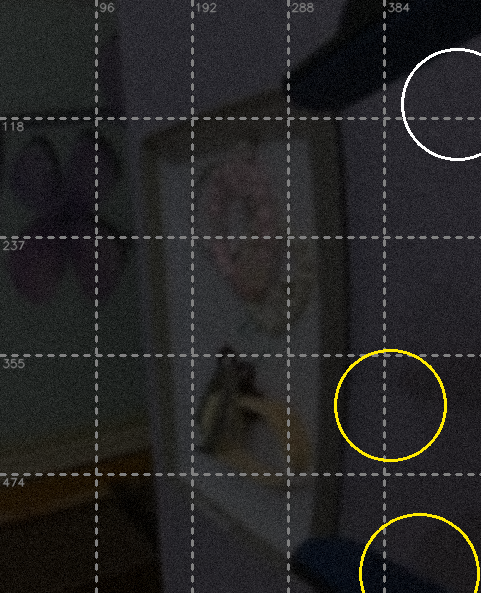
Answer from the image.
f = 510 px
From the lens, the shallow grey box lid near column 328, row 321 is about 269 mm away.
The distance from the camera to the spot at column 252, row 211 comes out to 335 mm.
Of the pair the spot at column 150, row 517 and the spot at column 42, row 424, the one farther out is the spot at column 150, row 517.
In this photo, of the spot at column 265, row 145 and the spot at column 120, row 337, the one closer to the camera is the spot at column 265, row 145.
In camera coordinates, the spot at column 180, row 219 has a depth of 409 mm.
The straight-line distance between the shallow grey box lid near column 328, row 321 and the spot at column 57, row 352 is 613 mm.
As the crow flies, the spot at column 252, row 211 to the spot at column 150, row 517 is 2436 mm.
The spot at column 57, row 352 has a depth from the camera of 776 mm.
